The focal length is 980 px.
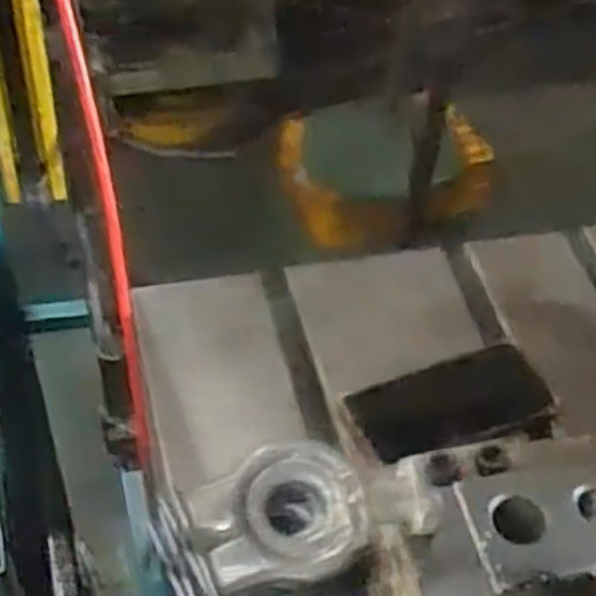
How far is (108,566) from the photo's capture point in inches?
71.23

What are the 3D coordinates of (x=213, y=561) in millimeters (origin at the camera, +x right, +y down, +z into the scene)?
(-51, 161, 581)

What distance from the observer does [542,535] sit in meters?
0.433

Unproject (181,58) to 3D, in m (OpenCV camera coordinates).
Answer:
(-0.270, -0.547, 2.371)

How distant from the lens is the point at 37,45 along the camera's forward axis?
71.9 cm

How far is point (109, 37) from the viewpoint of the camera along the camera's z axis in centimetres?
233.1

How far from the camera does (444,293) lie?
82.0 centimetres

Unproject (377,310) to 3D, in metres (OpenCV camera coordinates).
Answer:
(0.066, 0.011, 0.824)

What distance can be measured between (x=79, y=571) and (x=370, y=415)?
42.15 inches

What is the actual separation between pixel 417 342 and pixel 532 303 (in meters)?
0.130

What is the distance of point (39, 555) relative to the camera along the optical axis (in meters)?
1.395

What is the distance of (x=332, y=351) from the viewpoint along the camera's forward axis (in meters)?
0.803

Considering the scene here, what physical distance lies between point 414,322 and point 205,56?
1.715 metres

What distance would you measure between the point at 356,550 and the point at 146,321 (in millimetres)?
290

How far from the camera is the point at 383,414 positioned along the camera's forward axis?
777mm

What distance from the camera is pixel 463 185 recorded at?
2.561 metres

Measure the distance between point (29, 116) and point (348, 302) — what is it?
290 mm

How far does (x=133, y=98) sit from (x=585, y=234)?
5.488 ft
